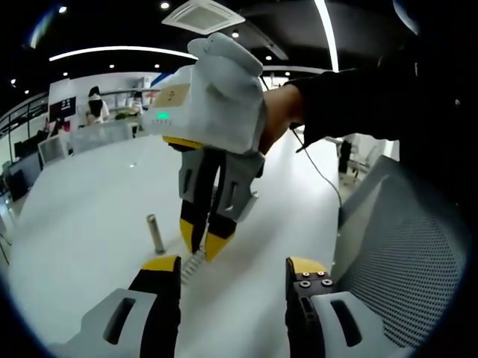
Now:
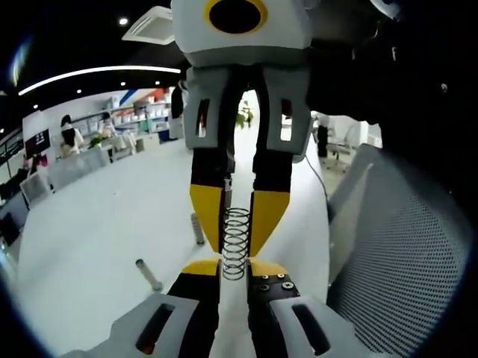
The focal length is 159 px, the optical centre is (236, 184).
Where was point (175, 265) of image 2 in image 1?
hidden
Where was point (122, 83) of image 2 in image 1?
[156, 66]
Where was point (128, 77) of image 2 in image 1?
[163, 60]
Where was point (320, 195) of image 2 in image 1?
[334, 201]
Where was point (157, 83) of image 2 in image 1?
hidden
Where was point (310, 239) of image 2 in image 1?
[318, 235]
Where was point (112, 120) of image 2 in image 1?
[141, 99]
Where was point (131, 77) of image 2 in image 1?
[165, 61]
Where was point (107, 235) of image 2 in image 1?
[120, 197]
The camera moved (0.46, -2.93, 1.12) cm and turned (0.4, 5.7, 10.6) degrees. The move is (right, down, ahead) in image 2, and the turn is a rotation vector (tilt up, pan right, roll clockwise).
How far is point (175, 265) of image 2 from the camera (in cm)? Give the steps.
Match in image 1: hidden, so can't triangulate
Depth ≈ 20.0 cm
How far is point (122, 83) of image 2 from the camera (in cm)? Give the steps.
Match in image 1: (156, 66)
Lens distortion: too large to triangulate
Depth ≈ 292.1 cm
